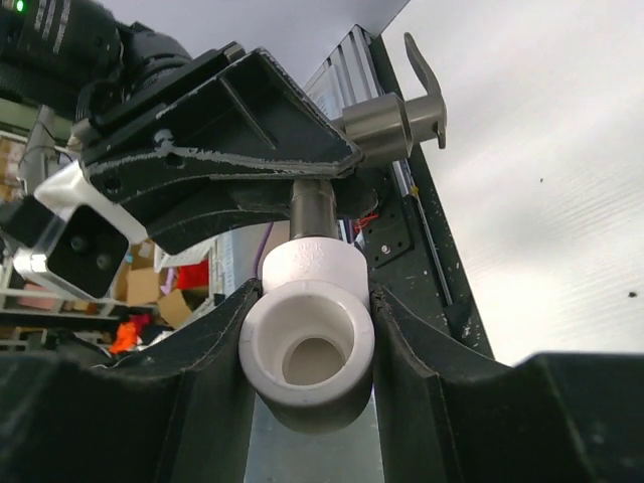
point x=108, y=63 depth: 8.6 in.
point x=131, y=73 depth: 9.2 in.
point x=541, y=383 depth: 1.5 in.
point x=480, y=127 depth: 16.5 in.
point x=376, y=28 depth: 25.8 in.
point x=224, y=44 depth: 25.5 in.
